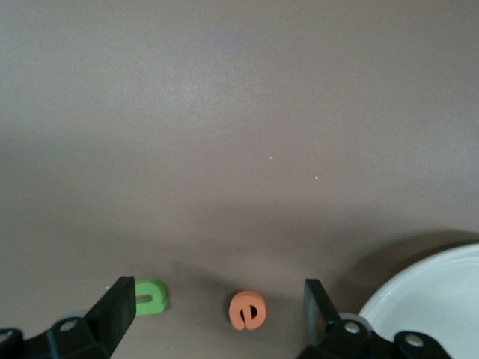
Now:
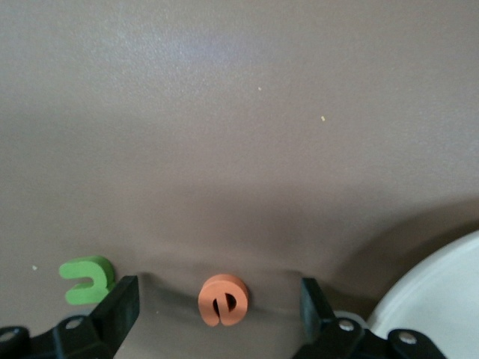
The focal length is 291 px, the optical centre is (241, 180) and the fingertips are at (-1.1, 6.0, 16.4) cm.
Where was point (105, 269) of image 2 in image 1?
[160, 288]
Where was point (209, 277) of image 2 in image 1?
[237, 293]
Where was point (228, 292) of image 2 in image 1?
[251, 304]
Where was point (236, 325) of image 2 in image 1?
[258, 329]
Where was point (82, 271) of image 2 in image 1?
[144, 290]
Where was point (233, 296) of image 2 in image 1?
[255, 307]
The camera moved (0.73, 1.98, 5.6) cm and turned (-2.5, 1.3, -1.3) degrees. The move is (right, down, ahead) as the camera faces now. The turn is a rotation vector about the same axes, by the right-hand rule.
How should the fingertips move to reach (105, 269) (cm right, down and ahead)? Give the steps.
In image 1: (160, 288)
Lens distortion: small
Corrected for the turn = (160, 288) rotated by (2.5, -1.3, 1.3) degrees = (152, 273)
Parallax in x = 152 - 105 = 47 px
Pixels from centre = 152 - 241 = -89 px
Depth = (focal length * move right - pixels from centre * move ahead) / parallax = (291 * 0.73 - (-89) * 5.6) / 47 = (212.43 - (-498.4)) / 47 = 710.83 / 47 = 15.1 cm
Right of the camera: about -7.2 cm
Down from the camera: about 4.7 cm
From the fingertips = (right, down, depth) - fingertips = (-7.2, 4.7, 15.1) - (-1.1, 6.0, 16.4) = (-6.1, -1.3, -1.3) cm
Would the fingertips close on that exact spot? no
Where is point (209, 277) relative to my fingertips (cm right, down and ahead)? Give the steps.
In image 1: (237, 293)
Lens distortion: small
Corrected for the turn = (237, 293) rotated by (2.5, -1.3, 1.3) degrees = (228, 279)
Parallax in x = 228 - 209 = 19 px
Pixels from centre = 228 - 241 = -13 px
Depth = (focal length * move right - pixels from centre * move ahead) / parallax = (291 * 0.73 - (-13) * 5.6) / 19 = (212.43 - (-72.8)) / 19 = 285.23 / 19 = 15.0 cm
Right of the camera = (x - centre x) * depth / focal length = (209 - 241) * 15.0 / 291 = -1.6 cm
Down from the camera = (y - centre y) * depth / focal length = (277 - 180) * 15.0 / 291 = 5.0 cm
From the fingertips = (right, down, depth) - fingertips = (-1.6, 5.0, 15.0) - (-1.1, 6.0, 16.4) = (-0.5, -1.0, -1.4) cm
Would the fingertips close on that exact spot? maybe
